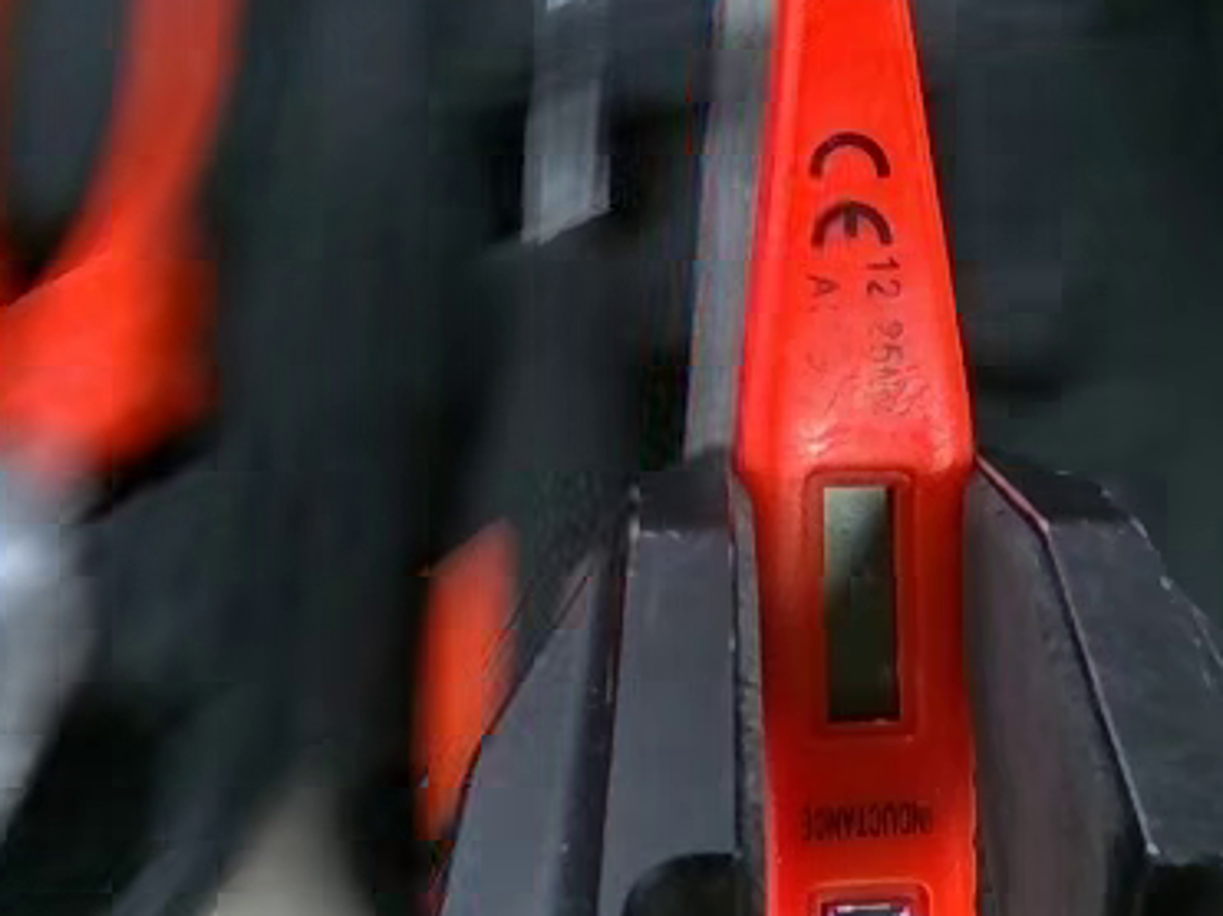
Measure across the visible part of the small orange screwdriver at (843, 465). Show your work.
Real span ≈ 1.7 cm
Opposite edges: (737, 469), (974, 461)
Span in the image = sqrt((974 - 737)^2 + (469 - 461)^2) = 237 px
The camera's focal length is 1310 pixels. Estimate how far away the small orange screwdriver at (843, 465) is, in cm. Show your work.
Depth = focal length * real span / span in the image = 1310 * 1.7 / 237 = 9.4 cm
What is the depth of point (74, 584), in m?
0.147
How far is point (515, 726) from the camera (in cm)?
6.7
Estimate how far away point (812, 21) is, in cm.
9.5
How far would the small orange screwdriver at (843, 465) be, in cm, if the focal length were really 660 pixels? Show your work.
Depth = focal length * real span / span in the image = 660 * 1.7 / 237 = 4.7 cm
